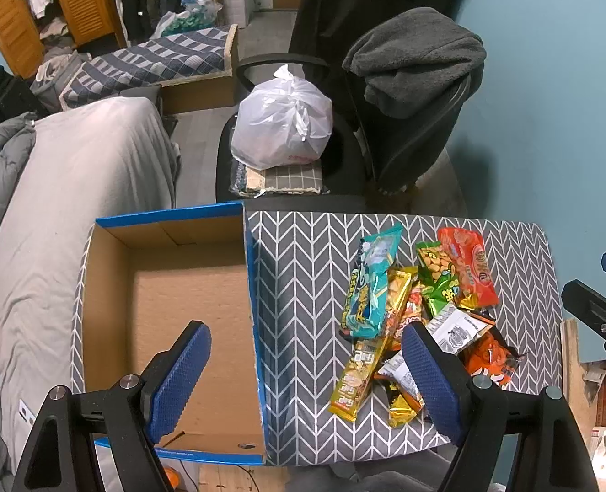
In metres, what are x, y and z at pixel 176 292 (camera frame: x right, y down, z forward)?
(-0.192, 0.070, 0.391)

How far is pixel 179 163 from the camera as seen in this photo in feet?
4.345

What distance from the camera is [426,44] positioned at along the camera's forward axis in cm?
39.5

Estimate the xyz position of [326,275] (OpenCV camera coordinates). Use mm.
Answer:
(36, 44, 419)

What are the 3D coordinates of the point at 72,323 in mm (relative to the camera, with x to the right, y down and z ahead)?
(-403, 136, 350)

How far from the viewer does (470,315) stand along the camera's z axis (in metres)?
0.317

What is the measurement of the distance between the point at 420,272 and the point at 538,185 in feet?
1.409

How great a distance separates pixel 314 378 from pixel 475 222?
1.332 feet

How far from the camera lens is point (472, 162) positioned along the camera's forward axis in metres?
0.759

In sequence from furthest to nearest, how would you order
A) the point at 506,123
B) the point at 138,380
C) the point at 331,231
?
1. the point at 506,123
2. the point at 331,231
3. the point at 138,380

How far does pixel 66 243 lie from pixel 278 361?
792 millimetres

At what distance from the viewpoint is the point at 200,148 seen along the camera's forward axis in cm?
136.6

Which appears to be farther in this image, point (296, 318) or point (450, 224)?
point (450, 224)

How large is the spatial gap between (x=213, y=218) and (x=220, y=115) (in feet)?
4.548

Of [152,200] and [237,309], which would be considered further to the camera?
[152,200]

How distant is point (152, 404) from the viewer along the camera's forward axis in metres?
0.064

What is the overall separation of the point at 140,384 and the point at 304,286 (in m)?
0.346

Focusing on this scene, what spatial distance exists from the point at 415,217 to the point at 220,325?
367 mm

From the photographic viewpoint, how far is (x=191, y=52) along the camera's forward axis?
1.155 metres

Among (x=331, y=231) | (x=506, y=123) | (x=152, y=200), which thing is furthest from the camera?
(x=152, y=200)

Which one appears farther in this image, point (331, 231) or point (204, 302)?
point (331, 231)

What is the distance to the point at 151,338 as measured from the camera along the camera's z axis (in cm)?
36.3

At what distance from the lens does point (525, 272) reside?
435 mm
